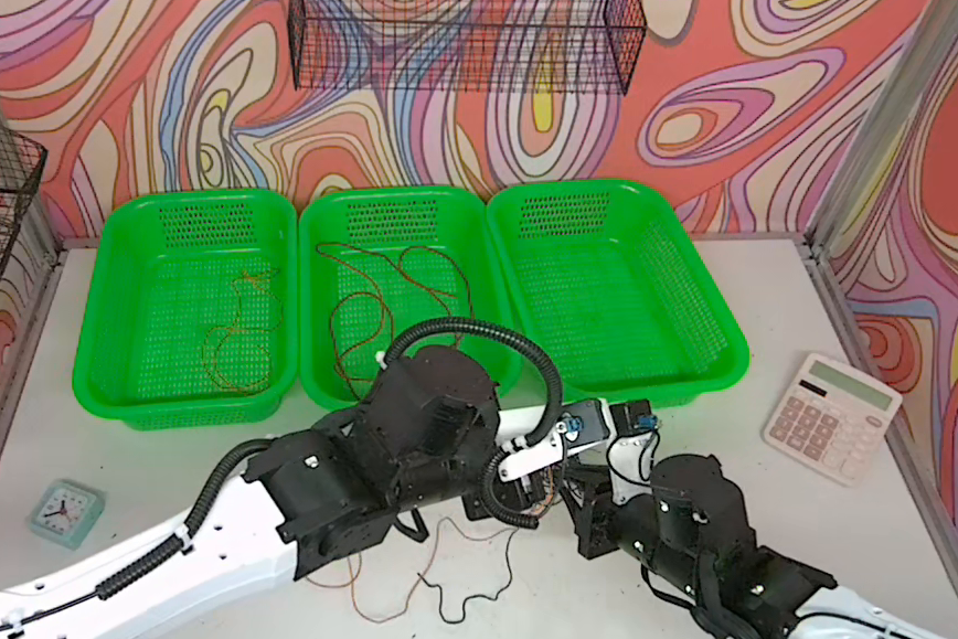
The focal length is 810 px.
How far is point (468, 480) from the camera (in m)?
0.59
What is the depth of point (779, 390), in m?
1.06
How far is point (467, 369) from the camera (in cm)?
54.3
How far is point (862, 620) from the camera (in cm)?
56.7
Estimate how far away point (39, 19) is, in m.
1.00
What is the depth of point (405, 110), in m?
1.12
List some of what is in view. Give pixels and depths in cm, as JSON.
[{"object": "small green alarm clock", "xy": [67, 512], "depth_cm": 91.9}]
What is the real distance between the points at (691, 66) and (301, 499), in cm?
83.5
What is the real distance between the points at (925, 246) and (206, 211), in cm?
97.0
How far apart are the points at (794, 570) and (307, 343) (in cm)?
58.0
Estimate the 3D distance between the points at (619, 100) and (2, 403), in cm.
93.8
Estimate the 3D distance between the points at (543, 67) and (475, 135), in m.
0.14
